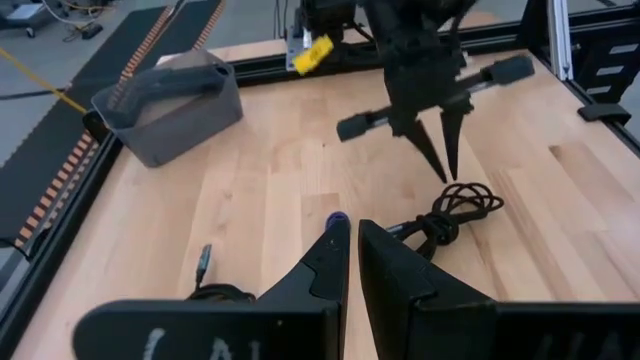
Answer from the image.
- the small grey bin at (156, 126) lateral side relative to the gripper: Left
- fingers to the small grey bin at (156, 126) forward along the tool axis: 0.354 m
